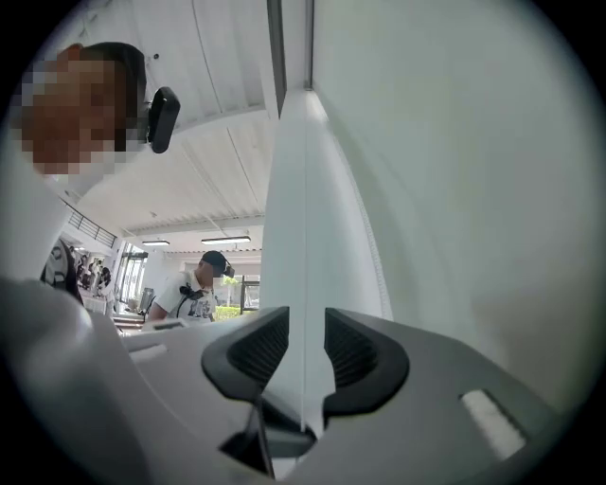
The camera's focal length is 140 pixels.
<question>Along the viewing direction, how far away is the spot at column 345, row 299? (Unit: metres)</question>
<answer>0.200</answer>
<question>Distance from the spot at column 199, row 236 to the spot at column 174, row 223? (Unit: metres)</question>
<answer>0.709</answer>
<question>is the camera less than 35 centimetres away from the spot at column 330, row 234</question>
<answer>Yes.</answer>
